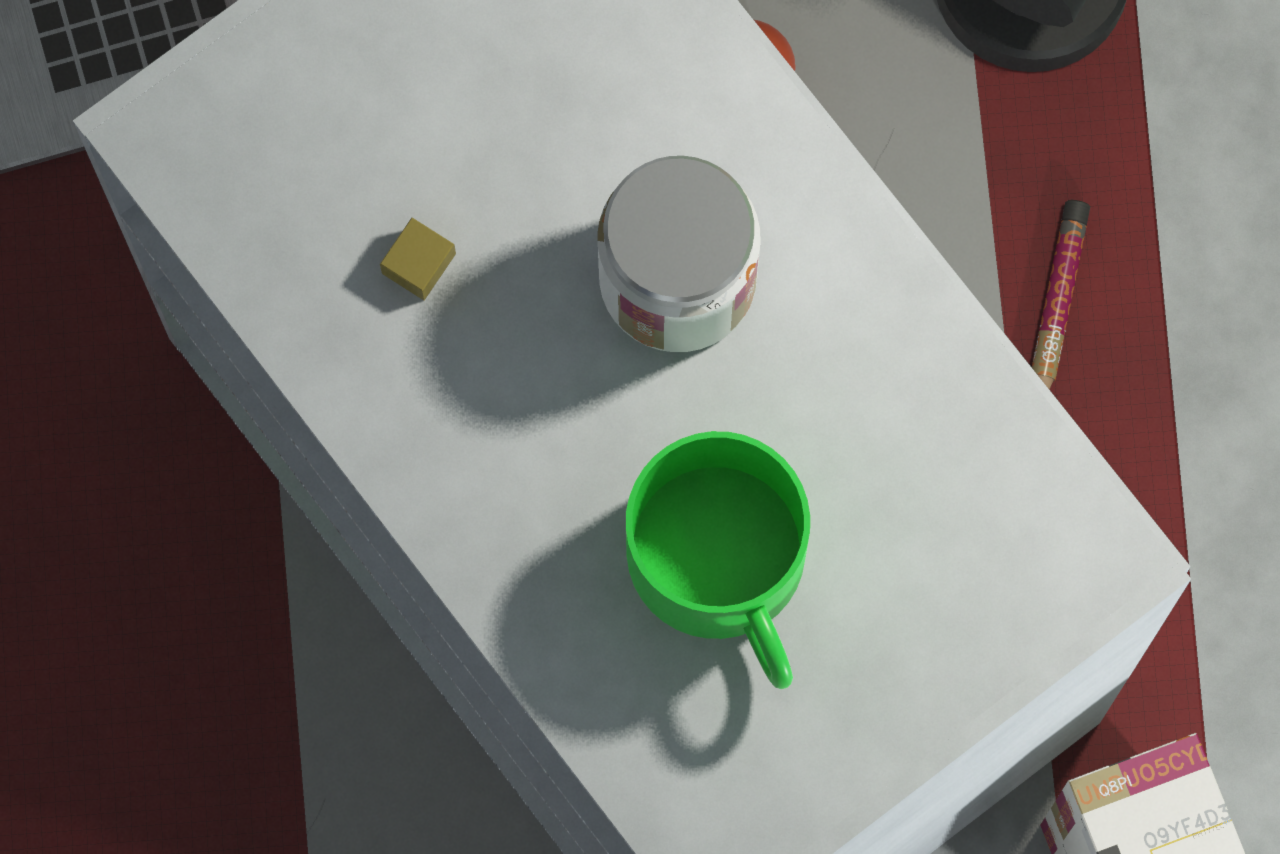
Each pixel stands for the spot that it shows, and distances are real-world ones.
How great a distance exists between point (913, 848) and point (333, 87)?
56.8cm

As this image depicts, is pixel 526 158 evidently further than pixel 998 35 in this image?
No

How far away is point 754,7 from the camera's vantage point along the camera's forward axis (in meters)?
2.891

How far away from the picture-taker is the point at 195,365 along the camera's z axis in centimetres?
283.8

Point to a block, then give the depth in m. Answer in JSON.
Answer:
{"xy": [418, 258], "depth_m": 2.340}

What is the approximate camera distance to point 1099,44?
287.8 centimetres

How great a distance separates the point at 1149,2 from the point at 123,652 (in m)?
1.072

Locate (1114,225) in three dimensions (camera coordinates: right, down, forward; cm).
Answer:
(28.0, -11.9, 286.4)

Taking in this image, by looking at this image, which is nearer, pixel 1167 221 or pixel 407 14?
pixel 407 14

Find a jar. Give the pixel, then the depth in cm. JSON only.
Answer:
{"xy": [678, 254], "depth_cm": 225.8}

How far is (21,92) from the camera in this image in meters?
2.870

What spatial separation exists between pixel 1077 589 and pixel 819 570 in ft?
0.406

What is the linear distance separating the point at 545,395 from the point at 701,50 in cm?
18.9

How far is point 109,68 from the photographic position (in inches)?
113.05

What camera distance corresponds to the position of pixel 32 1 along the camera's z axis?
288.0 cm

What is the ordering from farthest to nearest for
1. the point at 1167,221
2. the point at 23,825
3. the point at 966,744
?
the point at 1167,221 → the point at 23,825 → the point at 966,744

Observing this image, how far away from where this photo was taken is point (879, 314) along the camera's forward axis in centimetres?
235.6

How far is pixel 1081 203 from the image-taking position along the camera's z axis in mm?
2852

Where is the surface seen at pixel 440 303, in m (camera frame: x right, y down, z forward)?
(-0.097, -0.060, 2.358)
